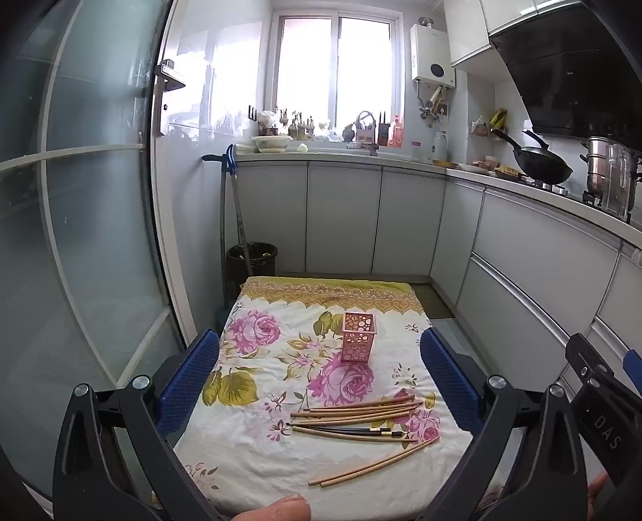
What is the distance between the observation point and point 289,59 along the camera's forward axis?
5.059ft

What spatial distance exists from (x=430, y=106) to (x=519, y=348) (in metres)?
1.746

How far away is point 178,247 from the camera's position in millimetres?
734

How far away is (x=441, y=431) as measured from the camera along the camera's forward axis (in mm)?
366

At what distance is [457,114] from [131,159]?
2014 millimetres

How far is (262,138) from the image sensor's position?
54.47 inches

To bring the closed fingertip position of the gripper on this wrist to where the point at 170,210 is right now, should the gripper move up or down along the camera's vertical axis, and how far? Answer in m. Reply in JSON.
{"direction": "up", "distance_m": 0.155}

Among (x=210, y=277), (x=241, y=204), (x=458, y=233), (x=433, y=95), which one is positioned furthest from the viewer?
(x=433, y=95)

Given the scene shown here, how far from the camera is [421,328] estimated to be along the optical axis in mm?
688

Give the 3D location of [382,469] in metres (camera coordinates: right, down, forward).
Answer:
(0.106, 0.361, 0.307)

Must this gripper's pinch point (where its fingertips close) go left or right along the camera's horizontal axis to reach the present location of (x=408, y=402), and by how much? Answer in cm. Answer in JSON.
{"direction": "right", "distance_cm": 18.9}

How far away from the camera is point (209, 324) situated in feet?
3.214

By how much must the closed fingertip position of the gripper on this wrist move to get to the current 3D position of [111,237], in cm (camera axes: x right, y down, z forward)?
(-35.6, -7.7, 17.5)

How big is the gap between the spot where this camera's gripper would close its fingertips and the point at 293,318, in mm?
603

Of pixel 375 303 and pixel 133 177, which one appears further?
pixel 375 303

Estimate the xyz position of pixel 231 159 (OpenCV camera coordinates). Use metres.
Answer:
(-0.345, -0.396, 0.850)

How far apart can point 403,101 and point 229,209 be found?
1527mm

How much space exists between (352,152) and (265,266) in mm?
1037

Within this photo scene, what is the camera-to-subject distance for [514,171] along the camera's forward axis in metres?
1.064

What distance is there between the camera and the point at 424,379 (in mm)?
506

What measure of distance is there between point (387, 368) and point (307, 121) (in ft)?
5.875

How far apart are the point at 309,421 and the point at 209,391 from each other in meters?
0.222

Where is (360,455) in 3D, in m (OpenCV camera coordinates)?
(0.071, 0.345, 0.339)

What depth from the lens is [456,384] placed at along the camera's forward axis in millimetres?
76

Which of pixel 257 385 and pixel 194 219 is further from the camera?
pixel 194 219

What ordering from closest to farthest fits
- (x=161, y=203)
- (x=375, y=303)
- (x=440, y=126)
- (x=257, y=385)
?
(x=161, y=203) → (x=257, y=385) → (x=375, y=303) → (x=440, y=126)

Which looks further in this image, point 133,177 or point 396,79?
point 396,79
